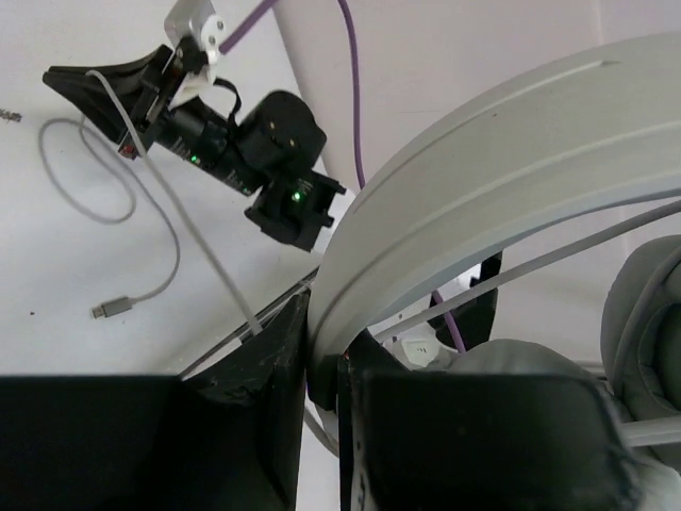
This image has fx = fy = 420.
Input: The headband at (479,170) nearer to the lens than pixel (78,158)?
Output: Yes
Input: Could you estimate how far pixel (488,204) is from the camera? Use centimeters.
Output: 7.4 cm
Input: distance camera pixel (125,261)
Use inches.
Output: 22.0 in
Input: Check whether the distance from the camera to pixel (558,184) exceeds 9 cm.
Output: No
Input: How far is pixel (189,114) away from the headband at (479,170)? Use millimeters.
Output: 362 mm
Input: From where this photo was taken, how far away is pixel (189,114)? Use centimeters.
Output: 37.9 cm
